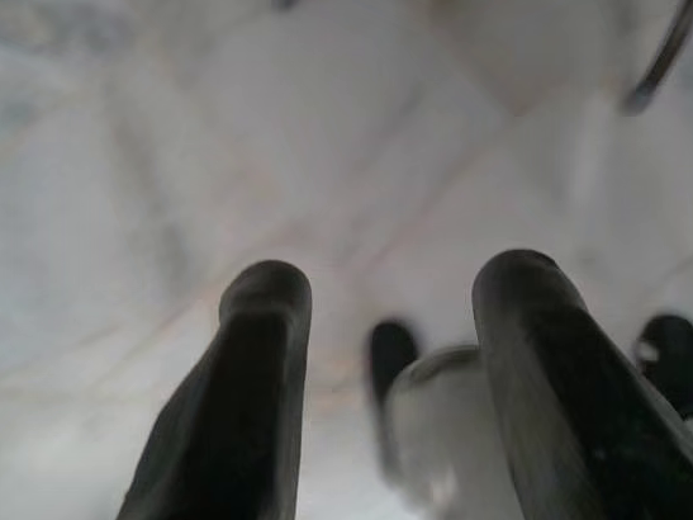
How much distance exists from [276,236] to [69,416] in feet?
1.032

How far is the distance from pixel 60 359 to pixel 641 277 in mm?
687

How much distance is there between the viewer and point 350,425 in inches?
23.11

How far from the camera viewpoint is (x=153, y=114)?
61.8 cm

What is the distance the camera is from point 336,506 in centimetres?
58.1

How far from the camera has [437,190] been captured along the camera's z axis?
60.7 cm

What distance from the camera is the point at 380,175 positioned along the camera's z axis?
1.997 feet

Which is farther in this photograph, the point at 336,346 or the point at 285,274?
the point at 336,346

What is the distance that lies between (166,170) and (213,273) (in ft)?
0.442

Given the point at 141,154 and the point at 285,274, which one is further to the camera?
the point at 141,154

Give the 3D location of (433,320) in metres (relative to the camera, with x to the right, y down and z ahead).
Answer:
(0.101, 0.069, 0.595)

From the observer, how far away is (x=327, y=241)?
0.603 m

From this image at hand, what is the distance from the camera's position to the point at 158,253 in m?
0.605

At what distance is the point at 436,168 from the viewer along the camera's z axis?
1.999ft

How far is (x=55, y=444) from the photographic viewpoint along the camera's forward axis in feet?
1.946

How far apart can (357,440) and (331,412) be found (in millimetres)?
43

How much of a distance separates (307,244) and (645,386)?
21.50 inches

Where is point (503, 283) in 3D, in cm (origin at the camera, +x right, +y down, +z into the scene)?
(2.8, 0.4, 9.1)

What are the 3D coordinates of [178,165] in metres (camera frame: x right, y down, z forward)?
(-0.199, -0.112, 0.613)

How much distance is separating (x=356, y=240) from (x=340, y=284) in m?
0.055
